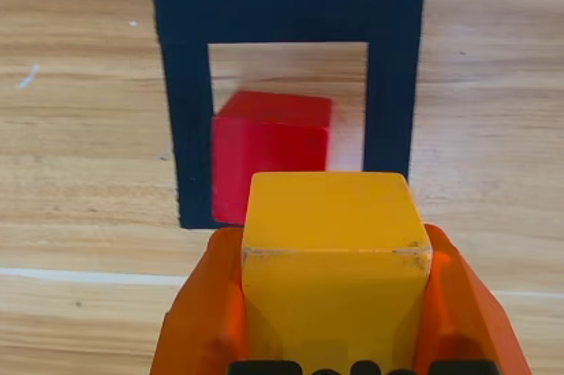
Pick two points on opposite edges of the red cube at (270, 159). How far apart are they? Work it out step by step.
Physical span ≈ 3.9 cm
Opposite edges: (212, 154), (325, 164)
Span in the image = √((325 − 212)² + (164 − 154)²) = 113 px
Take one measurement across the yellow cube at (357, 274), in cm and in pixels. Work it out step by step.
Physical span ≈ 4.1 cm
Opposite edges: (242, 274), (428, 274)
Span in the image = 428 − 242 = 186 px
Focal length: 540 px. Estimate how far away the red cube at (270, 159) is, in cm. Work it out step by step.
Distance = focal length × physical span / span in the image = 540 × 3.9 / 113 = 18.6 cm
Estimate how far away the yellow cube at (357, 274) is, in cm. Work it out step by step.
Distance = focal length × physical span / span in the image = 540 × 4.1 / 186 = 11.9 cm
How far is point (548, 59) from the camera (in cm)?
20.0
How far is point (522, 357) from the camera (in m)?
0.101
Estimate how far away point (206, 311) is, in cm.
11.1
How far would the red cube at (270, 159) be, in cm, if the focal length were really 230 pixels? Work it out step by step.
Distance = focal length × physical span / span in the image = 230 × 3.9 / 113 = 7.9 cm
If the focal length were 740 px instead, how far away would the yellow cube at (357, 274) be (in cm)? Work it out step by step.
Distance = focal length × physical span / span in the image = 740 × 4.1 / 186 = 16.3 cm
